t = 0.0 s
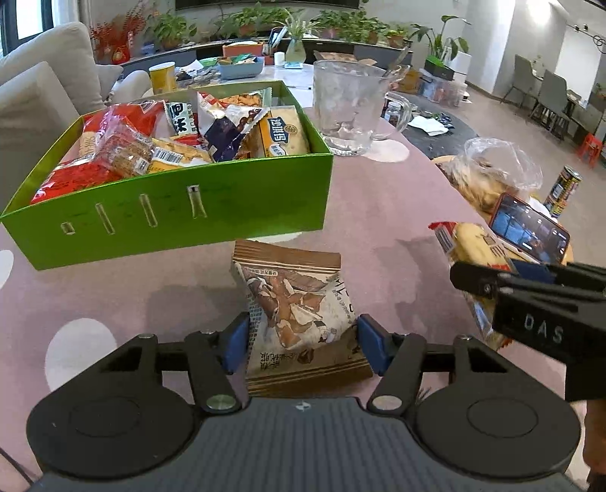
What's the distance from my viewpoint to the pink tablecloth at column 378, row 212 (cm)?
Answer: Somewhere near 25.0 cm.
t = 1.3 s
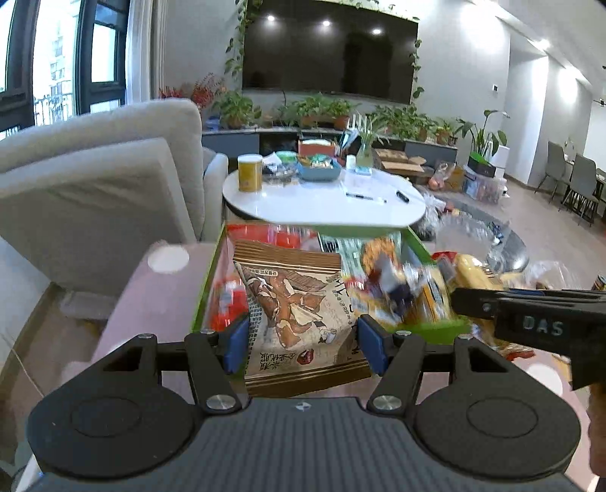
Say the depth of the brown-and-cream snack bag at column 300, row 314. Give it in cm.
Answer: About 13.8 cm from the camera.
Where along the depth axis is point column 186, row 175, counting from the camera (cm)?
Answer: About 55.6 cm.
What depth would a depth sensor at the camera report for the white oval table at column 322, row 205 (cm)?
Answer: It's 89.1 cm away.
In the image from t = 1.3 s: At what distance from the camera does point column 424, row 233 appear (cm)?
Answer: Close to 90.2 cm.
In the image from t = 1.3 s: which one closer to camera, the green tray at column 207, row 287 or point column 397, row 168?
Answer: the green tray at column 207, row 287
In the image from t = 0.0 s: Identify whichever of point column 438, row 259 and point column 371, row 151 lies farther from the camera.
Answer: Point column 371, row 151, by depth.
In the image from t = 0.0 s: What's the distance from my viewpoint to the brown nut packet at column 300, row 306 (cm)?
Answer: I'd estimate 14.1 cm.
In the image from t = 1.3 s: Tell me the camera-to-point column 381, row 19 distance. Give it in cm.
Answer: The camera is 186.3 cm from point column 381, row 19.
